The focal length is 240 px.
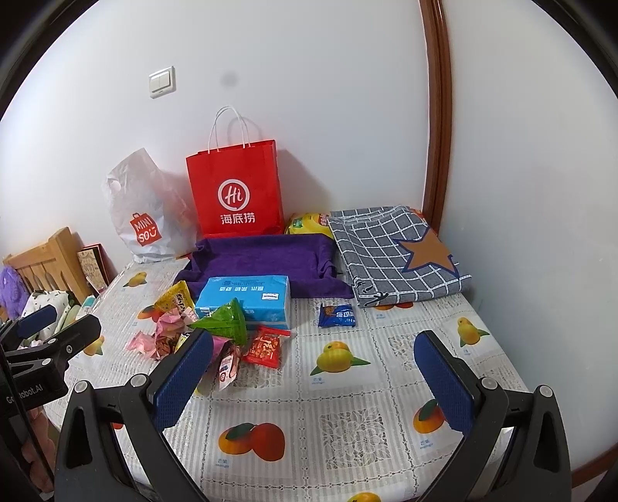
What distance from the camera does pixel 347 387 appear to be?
0.937 ft

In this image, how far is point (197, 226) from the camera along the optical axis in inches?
24.79

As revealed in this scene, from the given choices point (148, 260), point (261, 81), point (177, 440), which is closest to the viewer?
point (177, 440)

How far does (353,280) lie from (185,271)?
1.195 ft

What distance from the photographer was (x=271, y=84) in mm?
496

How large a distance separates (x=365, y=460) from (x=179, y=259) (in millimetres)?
633

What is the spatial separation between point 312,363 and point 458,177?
0.609 meters

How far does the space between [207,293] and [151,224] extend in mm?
336

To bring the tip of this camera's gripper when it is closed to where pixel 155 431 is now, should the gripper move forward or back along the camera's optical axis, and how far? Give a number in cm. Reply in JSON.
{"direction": "back", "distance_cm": 8.8}

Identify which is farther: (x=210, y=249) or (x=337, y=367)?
(x=210, y=249)

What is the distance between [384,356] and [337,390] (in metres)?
0.093

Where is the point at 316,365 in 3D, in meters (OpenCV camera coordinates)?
(0.003, 0.148, 0.323)

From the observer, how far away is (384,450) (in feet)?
0.676

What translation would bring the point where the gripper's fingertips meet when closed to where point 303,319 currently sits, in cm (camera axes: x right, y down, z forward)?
(-2.0, 6.2, 27.5)

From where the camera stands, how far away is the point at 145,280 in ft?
1.673

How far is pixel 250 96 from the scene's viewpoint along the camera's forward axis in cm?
50.9

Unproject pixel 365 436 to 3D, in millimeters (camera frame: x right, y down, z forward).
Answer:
(62, 209, 225)

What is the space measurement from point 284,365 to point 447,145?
0.693 metres

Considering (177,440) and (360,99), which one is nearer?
(177,440)

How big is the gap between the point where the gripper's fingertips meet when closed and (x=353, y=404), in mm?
205

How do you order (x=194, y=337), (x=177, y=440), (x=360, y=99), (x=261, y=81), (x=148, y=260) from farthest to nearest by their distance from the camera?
1. (x=148, y=260)
2. (x=360, y=99)
3. (x=261, y=81)
4. (x=177, y=440)
5. (x=194, y=337)

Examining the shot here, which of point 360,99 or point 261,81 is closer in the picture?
point 261,81

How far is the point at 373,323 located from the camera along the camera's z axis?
0.389m

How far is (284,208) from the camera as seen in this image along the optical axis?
2.291ft

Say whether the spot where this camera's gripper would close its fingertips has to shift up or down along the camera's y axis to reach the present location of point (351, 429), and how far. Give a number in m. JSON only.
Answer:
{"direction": "down", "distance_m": 0.166}

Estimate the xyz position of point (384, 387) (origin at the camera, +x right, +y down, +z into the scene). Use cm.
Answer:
(9.5, 16.9, 28.0)

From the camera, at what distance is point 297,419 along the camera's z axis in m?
0.250
